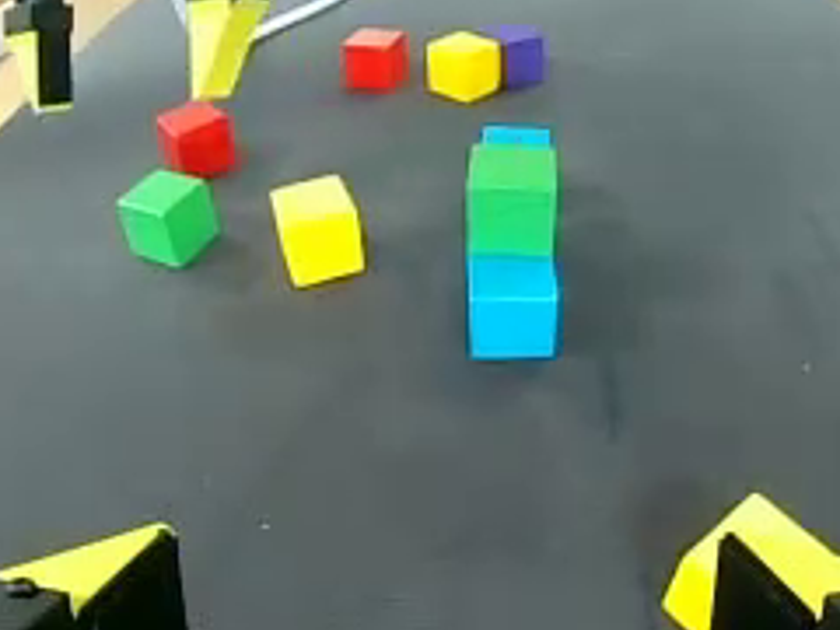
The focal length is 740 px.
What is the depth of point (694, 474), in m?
0.223
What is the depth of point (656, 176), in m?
0.359
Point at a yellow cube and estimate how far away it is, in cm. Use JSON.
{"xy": [313, 225], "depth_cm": 28.2}
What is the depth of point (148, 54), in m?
0.512
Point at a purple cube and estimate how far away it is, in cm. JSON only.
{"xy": [523, 54], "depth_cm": 42.9}
